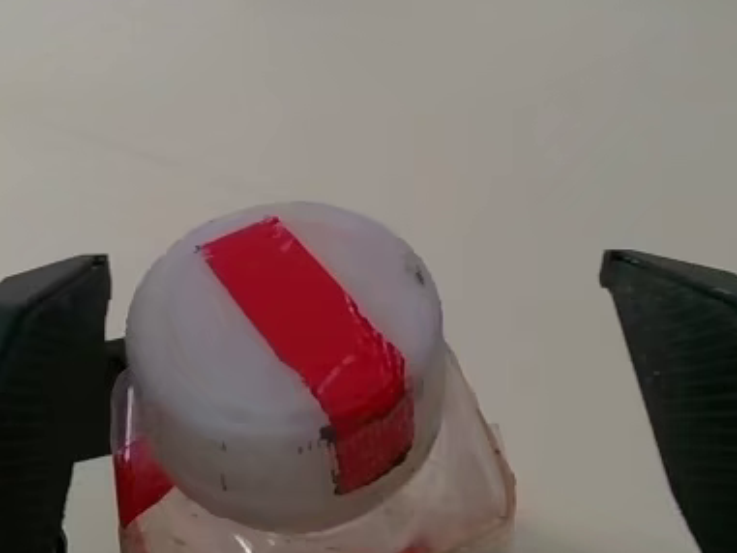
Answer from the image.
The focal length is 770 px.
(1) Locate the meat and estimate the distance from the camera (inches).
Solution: This photo doesn't show any meat.
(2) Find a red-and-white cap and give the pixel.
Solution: (285, 358)
